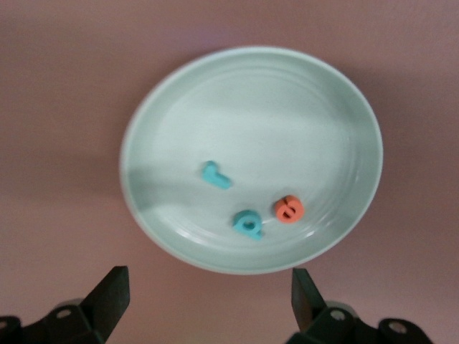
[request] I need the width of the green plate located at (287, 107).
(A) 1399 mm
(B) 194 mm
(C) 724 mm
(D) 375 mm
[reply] (B) 194 mm
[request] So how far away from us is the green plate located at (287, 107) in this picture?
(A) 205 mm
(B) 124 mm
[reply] (A) 205 mm
